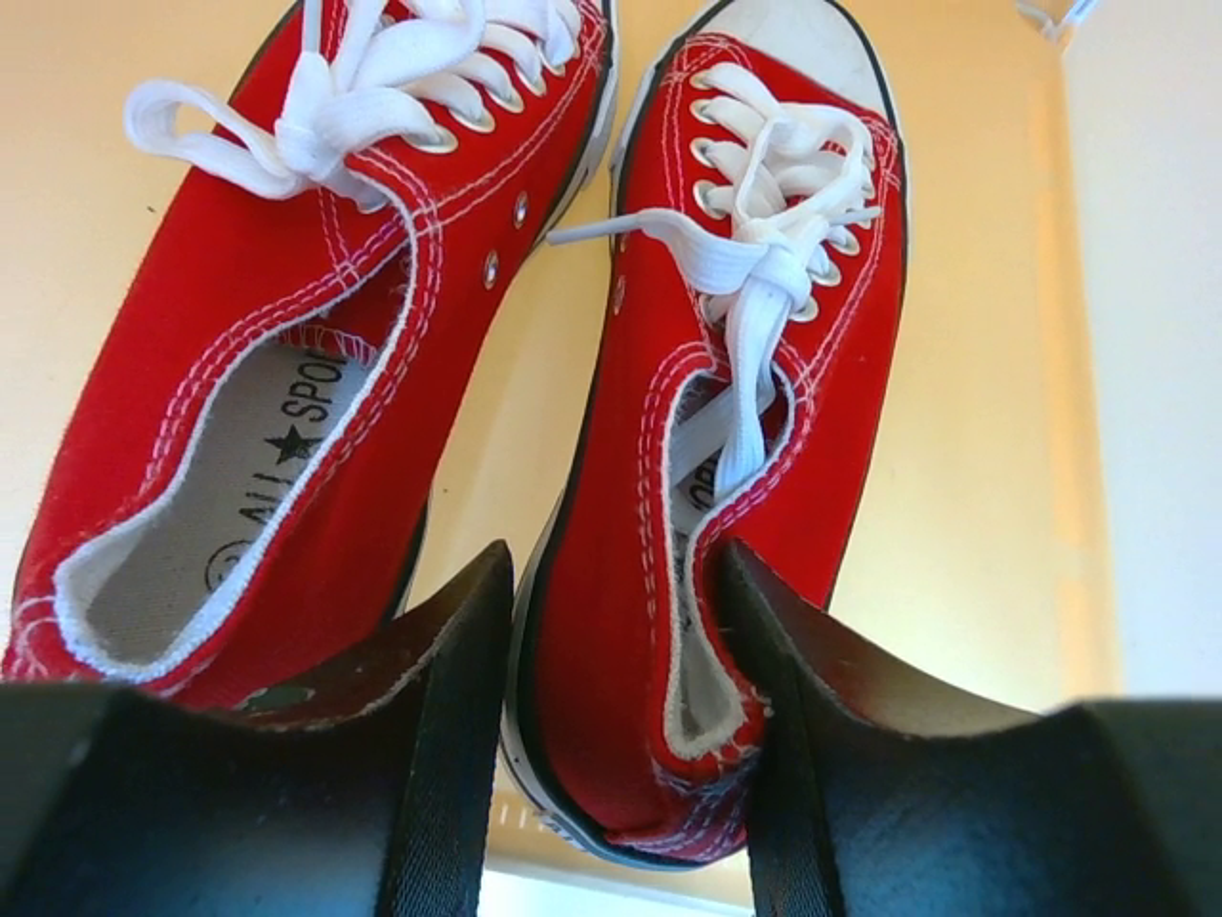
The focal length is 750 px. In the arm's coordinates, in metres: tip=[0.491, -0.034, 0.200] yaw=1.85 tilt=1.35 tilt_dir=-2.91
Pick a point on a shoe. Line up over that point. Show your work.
Shoe: at (760, 190)
Where the gripper would land: (612, 555)
Gap right in the picture ≈ 0.029 m
Gap up in the picture ≈ 0.083 m
Picture right, in the arm's axes = (cos(yaw), sin(yaw)) = (cos(1.85), sin(1.85)) = (-0.276, 0.961)
Picture up, in the arm's axes = (-sin(yaw), cos(yaw)) = (-0.961, -0.276)
Move = gap right × picture right + gap up × picture up = 0.029 × (-0.276, 0.961) + 0.083 × (-0.961, -0.276) = (-0.088, 0.005) m
Goal = tip + move = (0.491, -0.034) + (-0.088, 0.005) = (0.403, -0.029) m
Distance to move = √((-0.088)² + 0.005²) = 0.088 m
Lined up already (within 0.02 m)? 0.088 ≥ 0.02, so no
